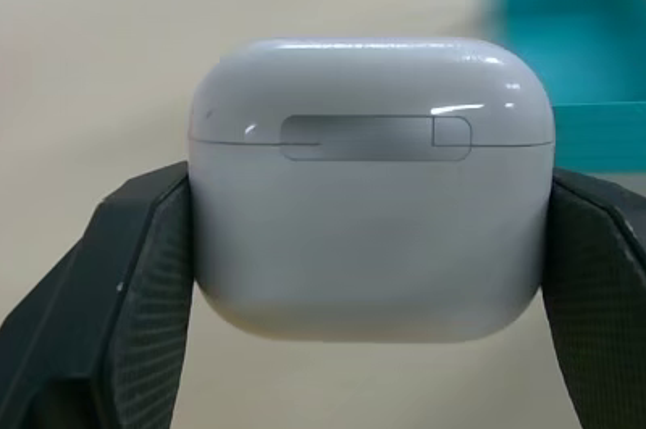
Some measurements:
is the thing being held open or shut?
it's shut.
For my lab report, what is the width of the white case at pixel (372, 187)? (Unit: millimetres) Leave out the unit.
50
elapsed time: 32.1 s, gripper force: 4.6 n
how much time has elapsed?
32.1 seconds
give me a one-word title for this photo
grip
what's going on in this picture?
a glossy white rounded case is held between two black gripper fingers, with a pale surface and something teal blurred behind it.
